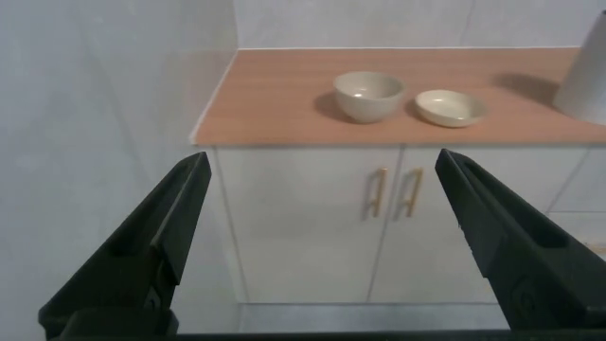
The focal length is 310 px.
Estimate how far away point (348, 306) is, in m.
1.097
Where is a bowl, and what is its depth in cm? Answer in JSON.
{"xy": [369, 91], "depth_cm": 68.1}
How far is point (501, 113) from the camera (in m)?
0.666
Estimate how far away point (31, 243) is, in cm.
25.8
